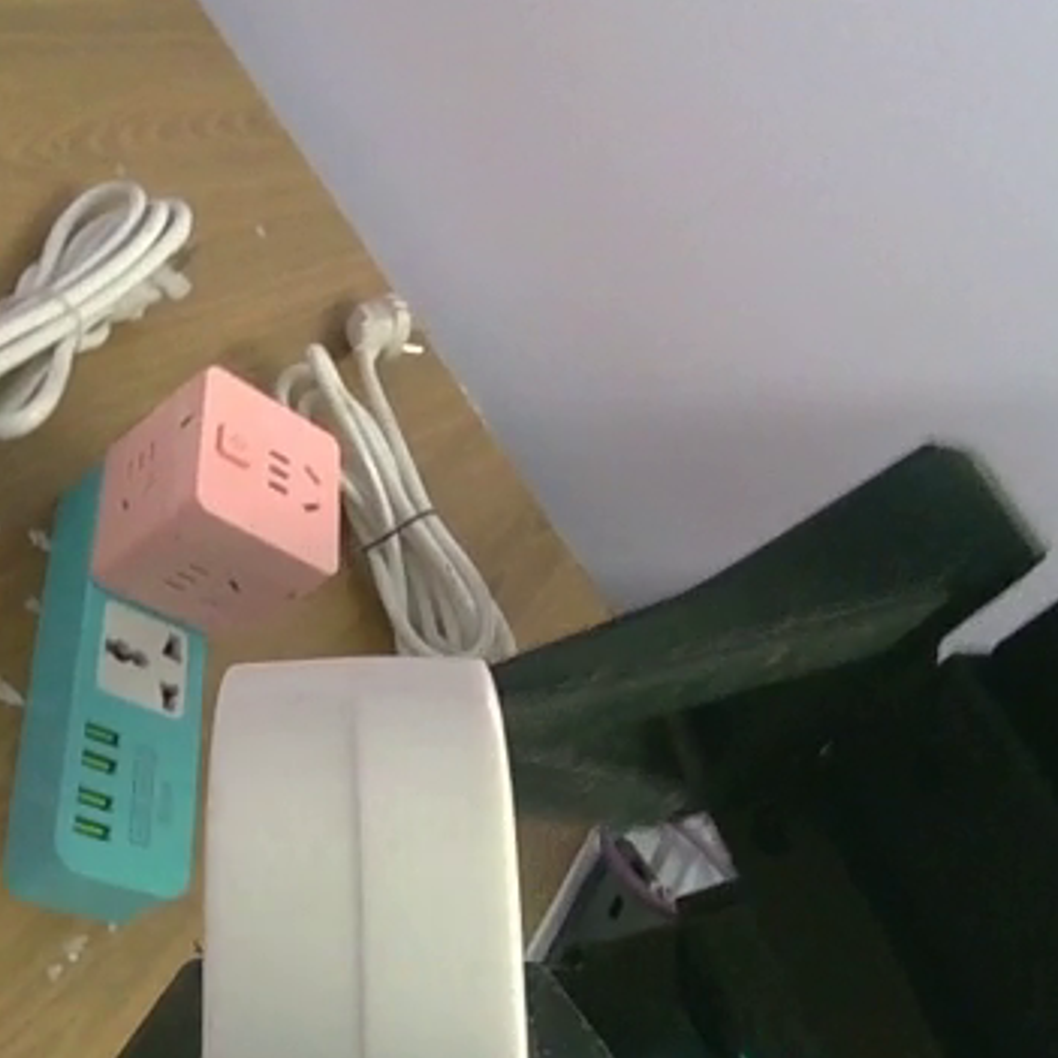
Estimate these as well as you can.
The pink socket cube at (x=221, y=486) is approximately 9.0 centimeters in width.
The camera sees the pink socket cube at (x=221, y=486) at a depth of 36.3 centimeters.
